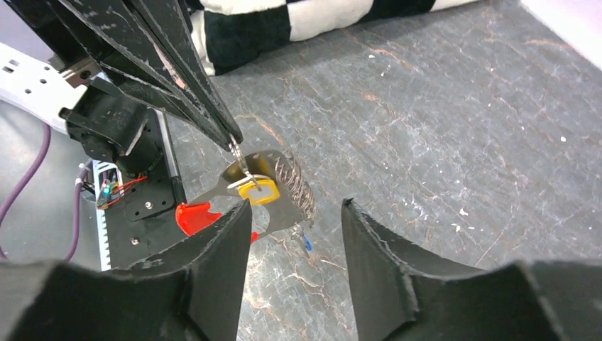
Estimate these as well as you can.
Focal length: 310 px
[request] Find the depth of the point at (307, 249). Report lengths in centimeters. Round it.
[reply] 41cm.
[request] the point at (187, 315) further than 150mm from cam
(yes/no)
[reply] No.
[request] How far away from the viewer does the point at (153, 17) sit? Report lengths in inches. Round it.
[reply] 5in.
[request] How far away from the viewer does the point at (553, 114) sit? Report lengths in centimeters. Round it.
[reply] 47cm.
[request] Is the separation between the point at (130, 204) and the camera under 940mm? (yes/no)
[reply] Yes.
